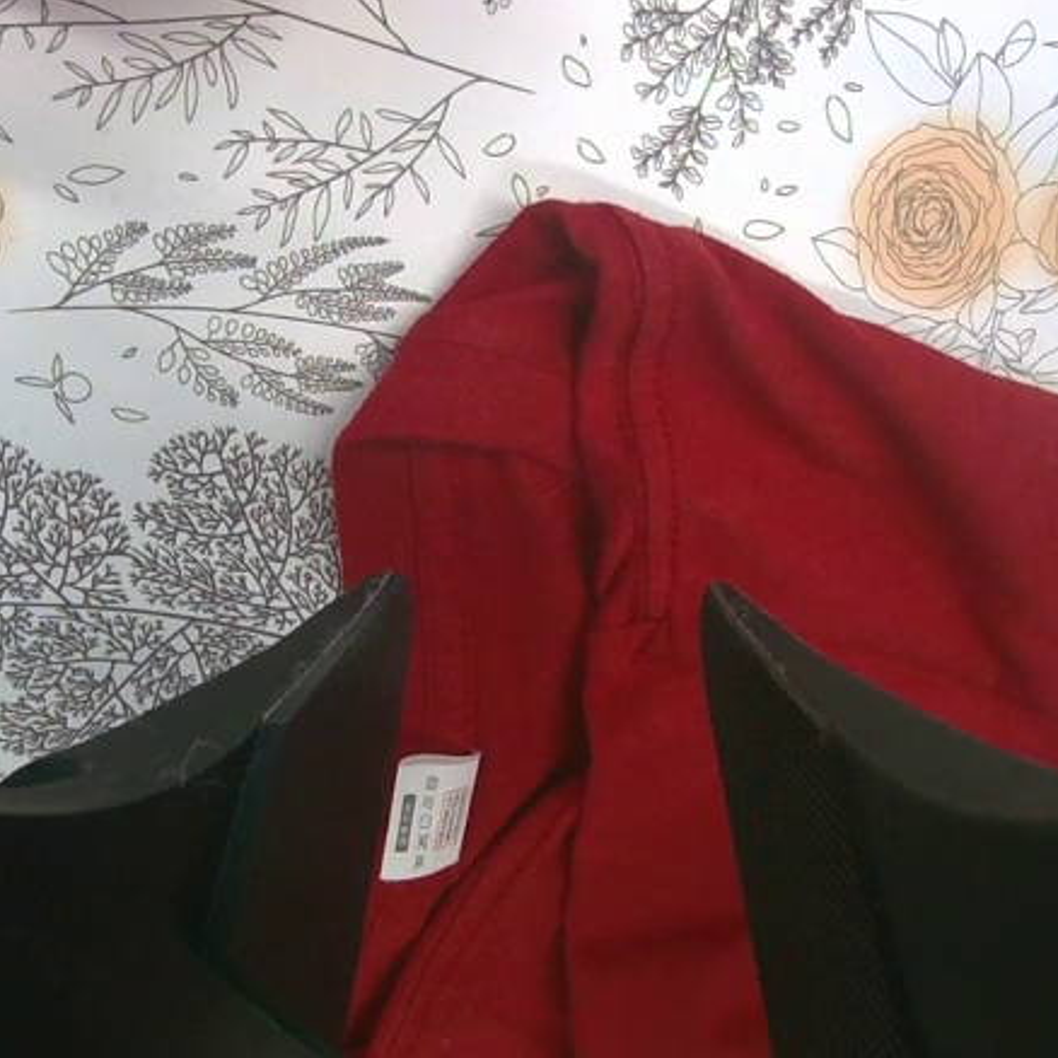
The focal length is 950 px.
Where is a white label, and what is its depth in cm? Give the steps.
Location: (433, 793)
Opposite edges: (419, 876), (439, 757)
Apparent size = √((439 - 419)² + (876 - 757)²) = 121 px
Actual size ≈ 2.6 cm
Distance from the camera = focal length · actual size / apparent size = 950 · 2.6 / 121 = 20.4 cm
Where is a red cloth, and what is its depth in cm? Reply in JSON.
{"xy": [626, 419], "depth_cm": 18.6}
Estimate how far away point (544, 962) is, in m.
0.220
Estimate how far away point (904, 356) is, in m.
0.188
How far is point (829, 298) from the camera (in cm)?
20.4
